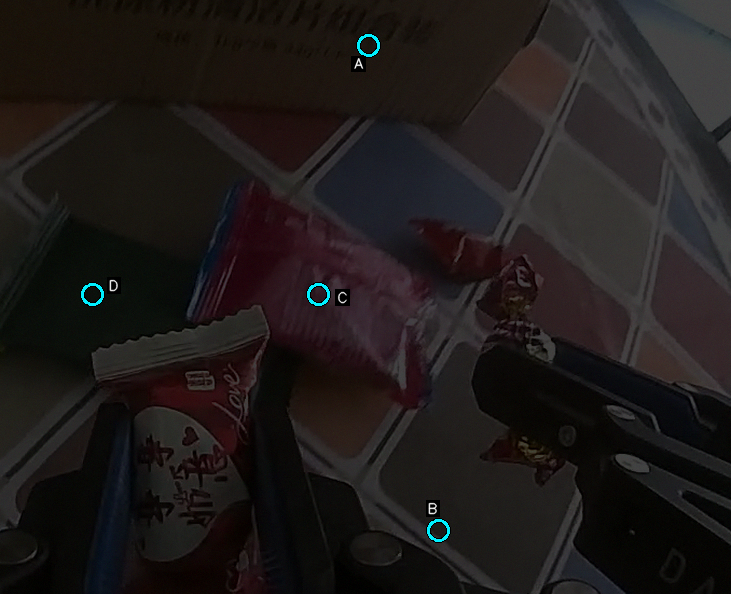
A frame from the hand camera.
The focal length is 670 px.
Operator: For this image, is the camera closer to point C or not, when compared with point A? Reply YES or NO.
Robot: YES
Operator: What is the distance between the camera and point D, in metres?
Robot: 0.178
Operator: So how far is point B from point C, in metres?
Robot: 0.082
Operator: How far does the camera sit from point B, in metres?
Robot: 0.198
